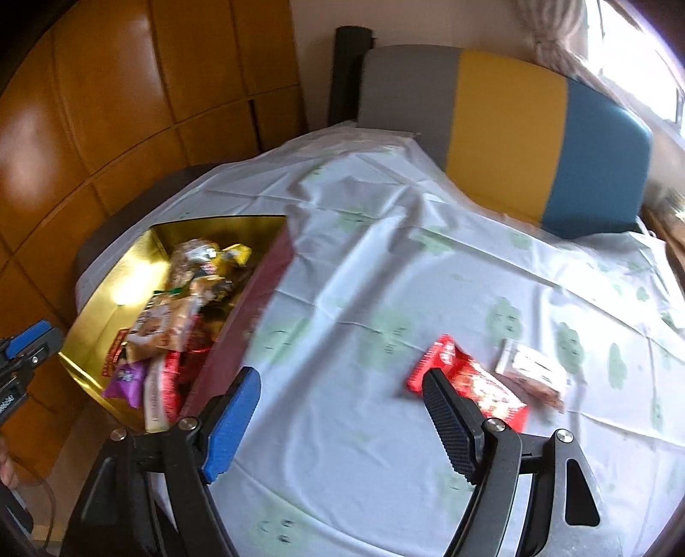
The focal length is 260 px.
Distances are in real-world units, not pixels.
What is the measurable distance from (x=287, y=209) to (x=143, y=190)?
75.7 cm

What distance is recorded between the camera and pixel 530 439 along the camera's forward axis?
6.1 cm

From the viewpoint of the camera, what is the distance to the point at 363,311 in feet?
0.861

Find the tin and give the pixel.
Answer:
(107,295)

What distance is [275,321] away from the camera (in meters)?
0.260

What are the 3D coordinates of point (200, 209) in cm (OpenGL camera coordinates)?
(-28.6, 18.4, -46.2)

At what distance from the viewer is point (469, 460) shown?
0.061m

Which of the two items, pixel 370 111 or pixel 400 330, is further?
pixel 370 111

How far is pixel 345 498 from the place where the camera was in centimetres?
15.2

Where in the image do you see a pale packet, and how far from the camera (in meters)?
[531,372], 0.190 meters

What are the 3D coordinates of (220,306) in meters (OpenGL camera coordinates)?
(-0.134, -0.008, -0.275)

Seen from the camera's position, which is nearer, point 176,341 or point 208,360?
point 208,360

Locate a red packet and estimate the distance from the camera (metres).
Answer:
(466, 381), 0.192 metres

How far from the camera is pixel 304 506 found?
0.485 ft

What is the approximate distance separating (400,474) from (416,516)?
0.038 m

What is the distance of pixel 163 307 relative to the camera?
22.9 cm

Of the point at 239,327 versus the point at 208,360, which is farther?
the point at 239,327

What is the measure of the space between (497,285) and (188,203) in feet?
2.011

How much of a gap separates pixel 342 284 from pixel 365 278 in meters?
0.027

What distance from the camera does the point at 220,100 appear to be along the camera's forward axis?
0.789 metres
